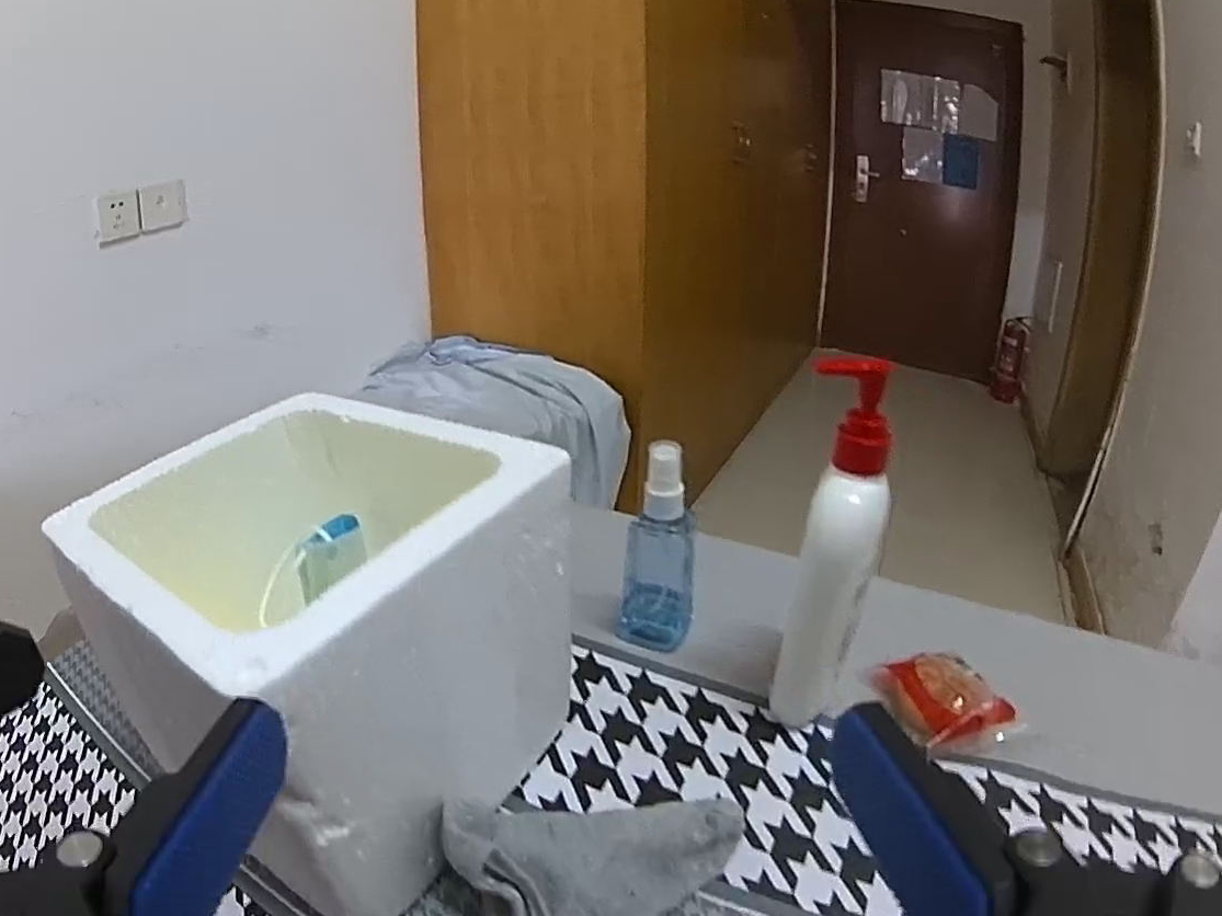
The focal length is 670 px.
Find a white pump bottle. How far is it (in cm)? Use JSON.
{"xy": [836, 558], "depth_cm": 29.3}
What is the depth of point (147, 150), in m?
0.877
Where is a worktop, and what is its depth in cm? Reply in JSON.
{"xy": [1094, 700], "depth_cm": 32.6}
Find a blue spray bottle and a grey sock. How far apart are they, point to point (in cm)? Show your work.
Blue spray bottle: at (658, 552), depth ≈ 38.2 cm
Grey sock: at (590, 865), depth ≈ 26.5 cm
Gap across the image ≈ 13.8 cm
Depth gap = 38.2 − 26.5 = 11.7 cm
Total distance = √(gap across the image² + depth gap²) = √(13.8² + 11.7²) = 18.1 cm
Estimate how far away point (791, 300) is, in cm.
276.5
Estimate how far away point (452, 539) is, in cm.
22.3
